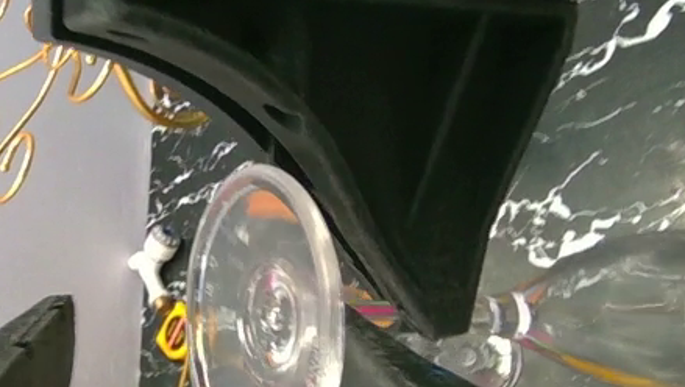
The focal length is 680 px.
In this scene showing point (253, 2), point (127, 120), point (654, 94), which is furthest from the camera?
point (127, 120)

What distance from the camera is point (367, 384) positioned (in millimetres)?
105

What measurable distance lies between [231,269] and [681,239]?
39.5 centimetres

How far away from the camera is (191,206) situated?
2.659 ft

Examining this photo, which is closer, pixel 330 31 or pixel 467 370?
pixel 330 31

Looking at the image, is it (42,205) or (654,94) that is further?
(42,205)

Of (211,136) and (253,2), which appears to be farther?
(211,136)

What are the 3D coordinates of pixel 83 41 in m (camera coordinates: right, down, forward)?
(-0.050, -0.030, 0.125)

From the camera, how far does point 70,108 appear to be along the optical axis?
826mm

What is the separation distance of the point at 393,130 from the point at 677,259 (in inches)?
15.52

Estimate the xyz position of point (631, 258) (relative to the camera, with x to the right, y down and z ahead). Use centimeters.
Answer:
(18.9, 4.5, 49.6)

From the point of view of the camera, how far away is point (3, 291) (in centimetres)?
68.7

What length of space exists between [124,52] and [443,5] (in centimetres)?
6.1

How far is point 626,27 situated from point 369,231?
1.507ft

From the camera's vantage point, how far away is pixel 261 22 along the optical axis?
0.119m

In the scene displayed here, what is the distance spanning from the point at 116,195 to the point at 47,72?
0.179 meters

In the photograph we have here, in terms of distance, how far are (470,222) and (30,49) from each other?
2.565 ft

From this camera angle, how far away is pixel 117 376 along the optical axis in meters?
0.769

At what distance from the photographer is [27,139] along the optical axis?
757 millimetres

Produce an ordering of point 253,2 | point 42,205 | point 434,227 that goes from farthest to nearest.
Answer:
1. point 42,205
2. point 434,227
3. point 253,2

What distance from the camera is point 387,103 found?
5.62 inches

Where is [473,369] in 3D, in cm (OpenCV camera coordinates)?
(9.7, 13.4, 53.6)

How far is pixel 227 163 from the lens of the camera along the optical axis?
0.787 metres
